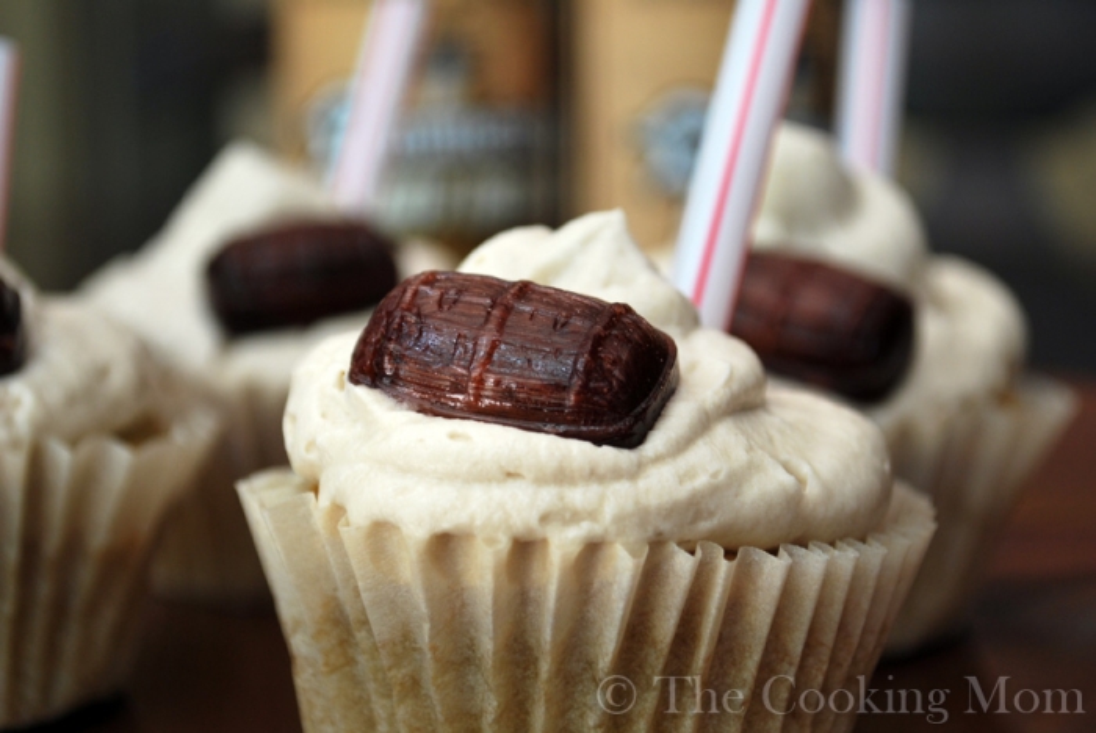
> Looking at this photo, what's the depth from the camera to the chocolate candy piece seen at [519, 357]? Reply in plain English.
About 18.9 cm.
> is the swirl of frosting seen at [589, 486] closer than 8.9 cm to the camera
no
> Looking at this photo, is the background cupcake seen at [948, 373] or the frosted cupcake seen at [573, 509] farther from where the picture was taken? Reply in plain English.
The background cupcake, by depth.
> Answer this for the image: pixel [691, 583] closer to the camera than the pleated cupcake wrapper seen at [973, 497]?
yes
